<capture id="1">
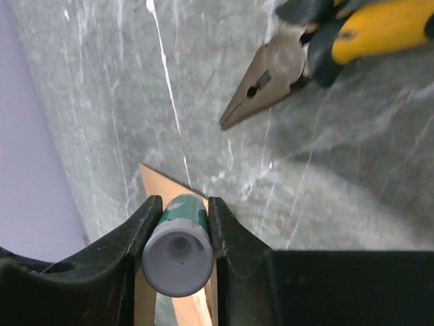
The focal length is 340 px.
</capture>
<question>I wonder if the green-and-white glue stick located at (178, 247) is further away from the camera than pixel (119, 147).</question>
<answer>No</answer>
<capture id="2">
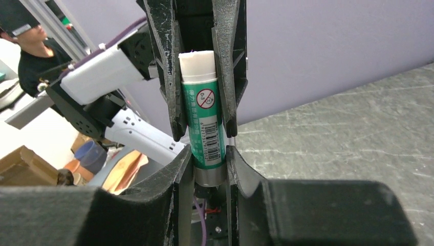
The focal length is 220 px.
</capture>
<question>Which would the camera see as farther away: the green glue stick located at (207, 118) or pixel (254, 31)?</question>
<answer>Pixel (254, 31)</answer>
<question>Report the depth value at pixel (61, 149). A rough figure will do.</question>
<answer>259 centimetres</answer>
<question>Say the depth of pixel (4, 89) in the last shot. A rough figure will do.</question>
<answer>228 centimetres</answer>
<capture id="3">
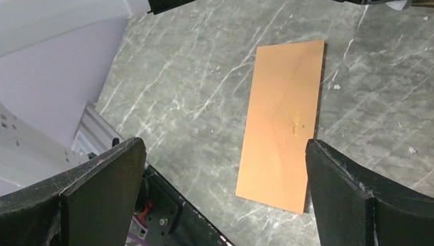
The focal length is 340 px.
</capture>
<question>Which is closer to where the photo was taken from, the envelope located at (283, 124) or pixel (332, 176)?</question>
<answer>Pixel (332, 176)</answer>
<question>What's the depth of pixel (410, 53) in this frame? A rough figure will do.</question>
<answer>35 centimetres</answer>
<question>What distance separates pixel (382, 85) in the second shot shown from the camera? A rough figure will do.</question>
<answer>63 centimetres</answer>
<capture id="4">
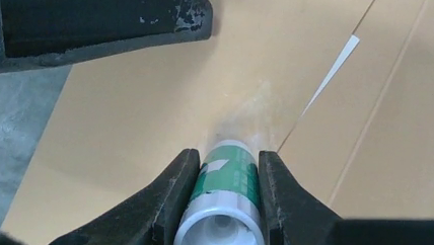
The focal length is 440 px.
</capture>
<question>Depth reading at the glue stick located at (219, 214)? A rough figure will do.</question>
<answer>10 centimetres</answer>
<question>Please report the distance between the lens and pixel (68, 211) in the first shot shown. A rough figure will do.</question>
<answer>72 centimetres</answer>
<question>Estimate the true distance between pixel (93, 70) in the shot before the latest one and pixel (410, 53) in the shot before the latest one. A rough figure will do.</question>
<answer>64 centimetres</answer>
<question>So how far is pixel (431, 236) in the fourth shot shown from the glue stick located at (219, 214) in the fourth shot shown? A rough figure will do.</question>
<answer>7 centimetres</answer>
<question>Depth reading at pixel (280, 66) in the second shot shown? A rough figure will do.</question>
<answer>65 centimetres</answer>
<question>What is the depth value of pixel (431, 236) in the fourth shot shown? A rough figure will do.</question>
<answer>3 centimetres</answer>
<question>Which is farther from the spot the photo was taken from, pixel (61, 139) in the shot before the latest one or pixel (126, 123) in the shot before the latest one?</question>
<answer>Pixel (61, 139) in the shot before the latest one</answer>
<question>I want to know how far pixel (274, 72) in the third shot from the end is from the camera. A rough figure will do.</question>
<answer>67 centimetres</answer>
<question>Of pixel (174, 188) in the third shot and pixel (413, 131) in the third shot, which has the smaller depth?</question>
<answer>Pixel (413, 131) in the third shot</answer>
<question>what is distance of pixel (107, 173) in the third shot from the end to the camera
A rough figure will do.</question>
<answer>75 centimetres</answer>
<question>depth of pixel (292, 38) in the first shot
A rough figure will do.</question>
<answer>12 centimetres</answer>
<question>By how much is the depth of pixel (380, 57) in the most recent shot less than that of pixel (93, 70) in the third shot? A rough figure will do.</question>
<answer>61 centimetres</answer>
